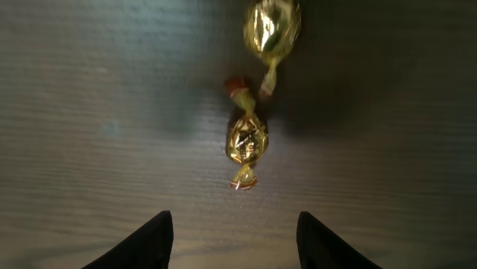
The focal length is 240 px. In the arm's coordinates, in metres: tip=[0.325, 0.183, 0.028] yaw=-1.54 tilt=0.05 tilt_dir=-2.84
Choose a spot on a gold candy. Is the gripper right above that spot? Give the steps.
Gold candy: pixel (247, 142)
Where the gripper would land: (237, 168)
Offset right in the image: about 0.005 m
Offset up in the image: about 0.017 m
Image right, in the arm's axes = (cos(yaw), sin(yaw)) = (cos(-1.54), sin(-1.54)) = (0.031, -1.000)
Image up, in the arm's axes = (-sin(yaw), cos(yaw)) = (1.000, 0.031)
Move = offset right * image right + offset up * image up = 0.005 * (0.031, -1.000) + 0.017 * (1.000, 0.031) = (0.017, -0.004) m
Goal = tip + move = (0.325, 0.183) + (0.017, -0.004) = (0.342, 0.179) m
Distance to move = sqrt(0.017^2 + (-0.004)^2) = 0.017 m
Lined up (within 0.02 m)? 0.017 < 0.02, so yes
